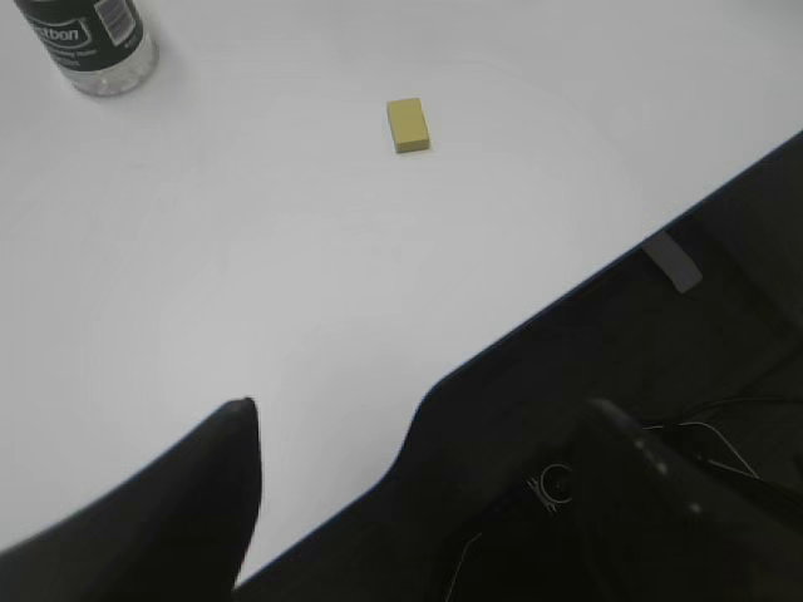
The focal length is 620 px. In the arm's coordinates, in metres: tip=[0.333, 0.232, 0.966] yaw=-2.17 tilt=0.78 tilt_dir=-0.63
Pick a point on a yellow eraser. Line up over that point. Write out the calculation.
Yellow eraser: at (405, 113)
Going straight down, the gripper lands at: (386, 535)
Gap right in the image ≈ 0.004 m
Gap up in the image ≈ 0.229 m
Image right, in the arm's axes = (cos(yaw), sin(yaw)) = (cos(-2.17), sin(-2.17)) = (-0.564, -0.826)
Image up, in the arm's axes = (-sin(yaw), cos(yaw)) = (0.826, -0.564)
Move = gap right * image right + gap up * image up = 0.004 * (-0.564, -0.826) + 0.229 * (0.826, -0.564) = (0.187, -0.132) m
New position = tip + move = (0.333, 0.232) + (0.187, -0.132) = (0.520, 0.100) m
Length of the move = sqrt(0.187^2 + (-0.132)^2) = 0.229 m
Lined up before the move (within 0.02 m)? 0.229 >= 0.02, so no
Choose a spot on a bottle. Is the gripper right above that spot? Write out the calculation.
Bottle: at (98, 43)
Going straight down, the gripper lands at: (386, 535)
Gap right in the image ≈ -0.174 m
Gap up in the image ≈ 0.248 m
Image right, in the arm's axes = (cos(yaw), sin(yaw)) = (cos(-2.17), sin(-2.17)) = (-0.564, -0.826)
Image up, in the arm's axes = (-sin(yaw), cos(yaw)) = (0.826, -0.564)
Move = gap right * image right + gap up * image up = -0.174 * (-0.564, -0.826) + 0.248 * (0.826, -0.564) = (0.303, 0.004) m
New position = tip + move = (0.333, 0.232) + (0.303, 0.004) = (0.636, 0.236) m
Length of the move = sqrt(0.303^2 + 0.004^2) = 0.303 m
Lined up (within 0.02 m)? 0.303 >= 0.02, so no
